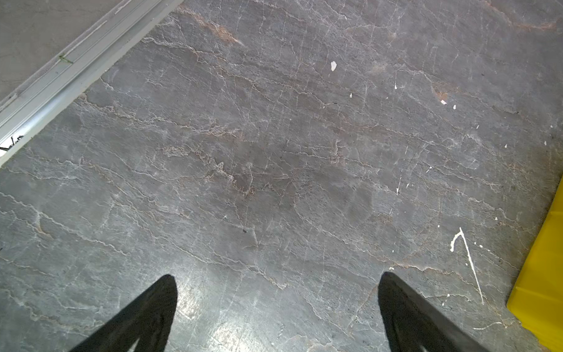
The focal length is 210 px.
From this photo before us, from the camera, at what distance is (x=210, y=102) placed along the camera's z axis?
0.191m

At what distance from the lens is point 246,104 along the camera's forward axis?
0.197 meters

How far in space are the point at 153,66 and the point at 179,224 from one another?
0.136 m

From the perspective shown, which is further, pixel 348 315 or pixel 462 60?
pixel 462 60

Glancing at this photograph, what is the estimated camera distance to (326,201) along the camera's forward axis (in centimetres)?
19.6

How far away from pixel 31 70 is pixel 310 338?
1.054 ft

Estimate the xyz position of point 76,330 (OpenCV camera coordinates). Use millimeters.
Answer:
(-149, 105, 149)

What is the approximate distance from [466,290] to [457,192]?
8.9 cm

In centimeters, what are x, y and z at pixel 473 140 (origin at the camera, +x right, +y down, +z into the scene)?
(21.3, -3.7, 23.4)

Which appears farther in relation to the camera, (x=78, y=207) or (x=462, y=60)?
(x=462, y=60)

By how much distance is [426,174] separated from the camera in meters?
0.218

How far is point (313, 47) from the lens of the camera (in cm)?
21.8

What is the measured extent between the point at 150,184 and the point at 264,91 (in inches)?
5.06

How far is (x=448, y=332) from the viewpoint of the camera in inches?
2.45

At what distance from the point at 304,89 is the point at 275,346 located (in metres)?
0.216

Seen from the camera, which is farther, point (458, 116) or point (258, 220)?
point (458, 116)

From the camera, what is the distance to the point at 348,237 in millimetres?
194

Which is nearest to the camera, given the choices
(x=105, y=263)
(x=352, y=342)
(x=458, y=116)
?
(x=105, y=263)

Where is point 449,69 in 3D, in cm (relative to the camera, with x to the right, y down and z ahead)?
(19.5, -11.6, 24.3)

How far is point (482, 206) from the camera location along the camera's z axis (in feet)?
0.733

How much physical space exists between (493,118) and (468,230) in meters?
0.130

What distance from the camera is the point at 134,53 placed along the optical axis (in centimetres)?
18.6

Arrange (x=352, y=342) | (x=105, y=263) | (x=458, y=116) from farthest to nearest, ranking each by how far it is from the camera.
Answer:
(x=458, y=116) → (x=352, y=342) → (x=105, y=263)
